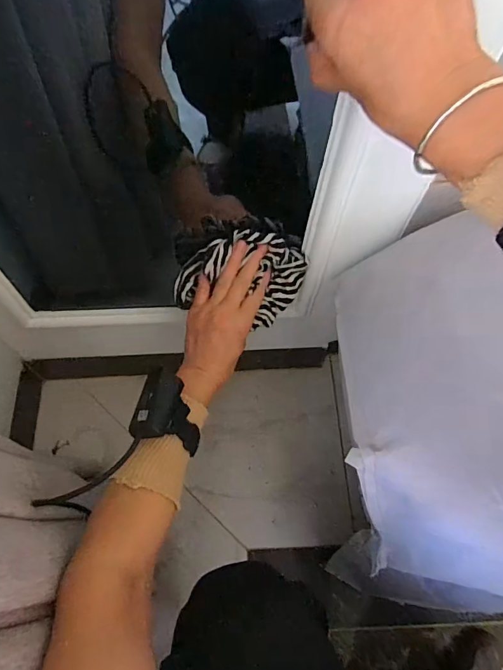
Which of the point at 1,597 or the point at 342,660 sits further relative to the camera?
the point at 342,660

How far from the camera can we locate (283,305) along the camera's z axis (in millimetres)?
517

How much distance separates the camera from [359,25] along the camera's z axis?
246 mm

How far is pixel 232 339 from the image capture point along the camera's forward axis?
1.575 ft

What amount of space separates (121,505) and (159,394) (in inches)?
4.10

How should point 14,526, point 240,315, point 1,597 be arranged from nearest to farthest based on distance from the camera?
point 1,597
point 14,526
point 240,315

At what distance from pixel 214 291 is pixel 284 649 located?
0.561 m

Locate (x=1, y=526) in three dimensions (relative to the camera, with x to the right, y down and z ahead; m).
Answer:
(-0.171, 0.130, 0.265)

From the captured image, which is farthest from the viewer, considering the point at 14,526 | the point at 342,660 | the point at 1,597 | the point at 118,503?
the point at 342,660

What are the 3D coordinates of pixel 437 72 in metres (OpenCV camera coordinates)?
(0.098, -0.139, 0.246)

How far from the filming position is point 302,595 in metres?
0.643

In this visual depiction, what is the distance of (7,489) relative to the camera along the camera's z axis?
0.306 meters

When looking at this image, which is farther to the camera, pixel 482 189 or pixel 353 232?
pixel 353 232

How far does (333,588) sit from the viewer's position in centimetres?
64.5

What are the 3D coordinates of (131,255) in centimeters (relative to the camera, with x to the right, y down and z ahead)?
(-21.6, -14.0, 76.3)

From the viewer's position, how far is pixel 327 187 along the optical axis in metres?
0.429

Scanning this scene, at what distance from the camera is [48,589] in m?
0.283

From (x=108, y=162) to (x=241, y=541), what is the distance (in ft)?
2.140

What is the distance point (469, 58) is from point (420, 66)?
2.5 cm

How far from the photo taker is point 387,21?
0.795 feet

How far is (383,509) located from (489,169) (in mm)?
255

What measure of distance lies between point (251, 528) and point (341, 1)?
0.669 meters

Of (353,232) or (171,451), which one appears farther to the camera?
(353,232)
